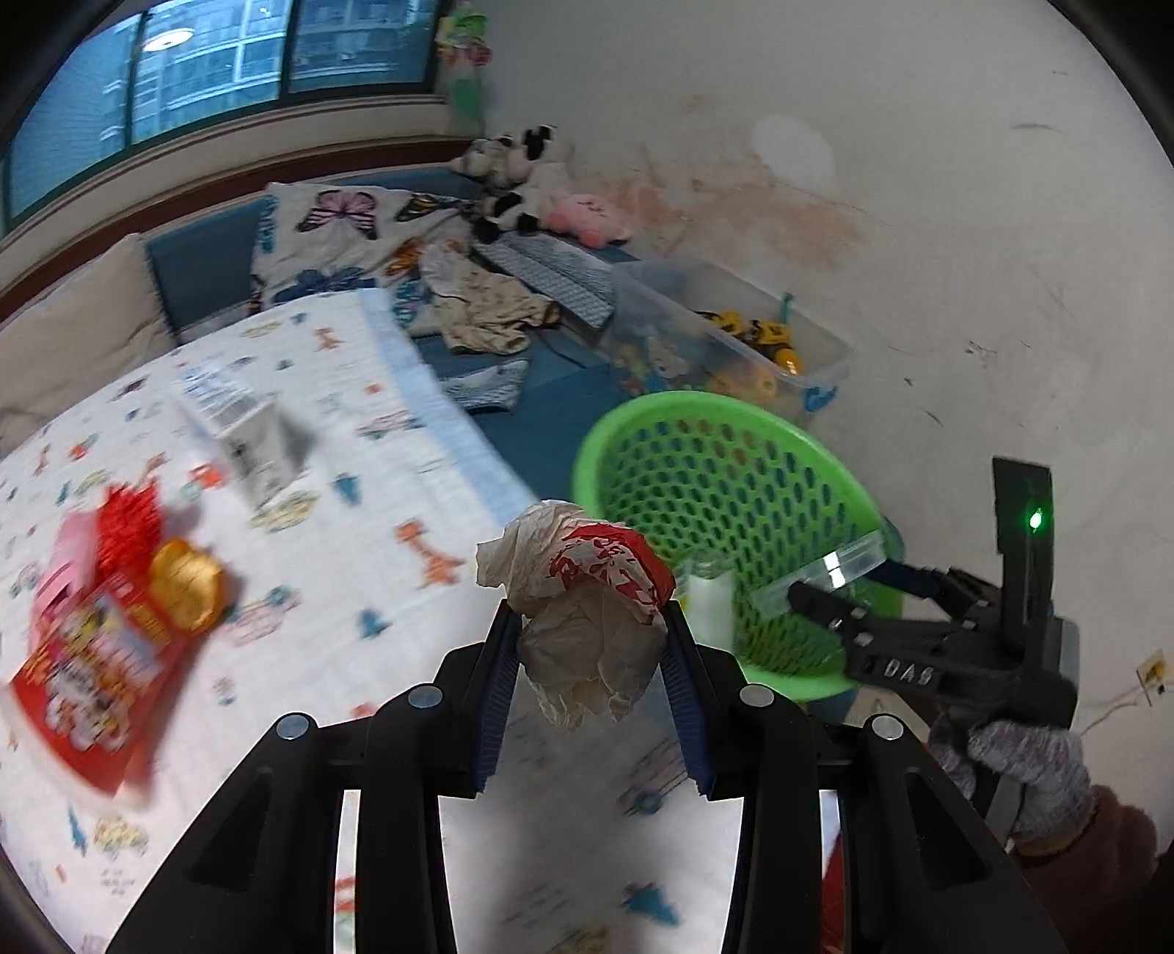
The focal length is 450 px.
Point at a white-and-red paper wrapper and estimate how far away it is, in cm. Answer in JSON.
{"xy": [588, 588], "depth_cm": 10.7}
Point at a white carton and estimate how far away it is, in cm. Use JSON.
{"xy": [238, 422], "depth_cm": 19.5}
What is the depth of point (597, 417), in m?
0.837
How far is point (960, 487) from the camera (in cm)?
66.7
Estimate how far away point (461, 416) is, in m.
0.322
